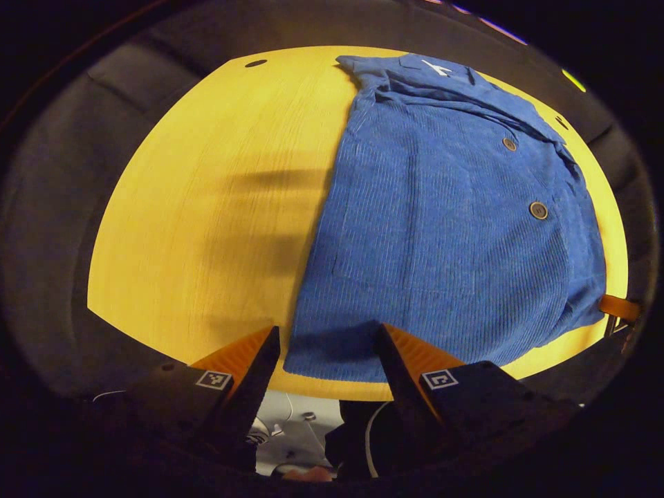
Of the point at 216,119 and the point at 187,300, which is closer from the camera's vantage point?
the point at 187,300

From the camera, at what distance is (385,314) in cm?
15.7

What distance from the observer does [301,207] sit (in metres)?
0.188

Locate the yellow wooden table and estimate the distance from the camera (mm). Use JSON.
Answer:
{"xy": [194, 207], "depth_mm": 202}

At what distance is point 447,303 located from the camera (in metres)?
0.155

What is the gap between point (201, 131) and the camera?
0.793 feet

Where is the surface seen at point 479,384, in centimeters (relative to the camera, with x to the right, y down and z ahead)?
(6.4, 6.5, 6.1)

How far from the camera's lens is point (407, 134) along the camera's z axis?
0.197 metres

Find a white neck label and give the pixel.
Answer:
(438,68)

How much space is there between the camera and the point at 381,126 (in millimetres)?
205

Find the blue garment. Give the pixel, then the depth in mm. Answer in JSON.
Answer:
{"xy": [443, 227], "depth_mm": 171}

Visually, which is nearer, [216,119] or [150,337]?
[150,337]

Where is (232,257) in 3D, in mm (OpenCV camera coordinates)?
(-88, 8, 181)

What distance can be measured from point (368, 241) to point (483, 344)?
14.2 centimetres

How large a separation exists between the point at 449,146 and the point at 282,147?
0.183m

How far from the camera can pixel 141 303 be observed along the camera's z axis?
182 mm

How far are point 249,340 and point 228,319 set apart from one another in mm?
58

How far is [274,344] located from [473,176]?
0.251 meters

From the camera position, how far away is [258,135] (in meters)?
0.221

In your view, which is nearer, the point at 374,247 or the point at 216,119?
the point at 374,247
